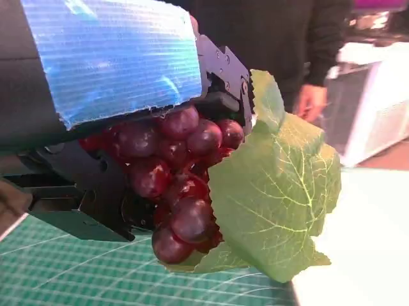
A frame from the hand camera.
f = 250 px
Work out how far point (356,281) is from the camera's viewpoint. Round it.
22 centimeters
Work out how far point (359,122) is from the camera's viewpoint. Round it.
157 centimeters
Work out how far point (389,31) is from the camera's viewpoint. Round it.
173 centimeters
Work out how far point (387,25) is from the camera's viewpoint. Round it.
173 centimeters
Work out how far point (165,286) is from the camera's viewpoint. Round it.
23 centimeters
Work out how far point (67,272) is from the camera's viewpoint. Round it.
24 centimeters
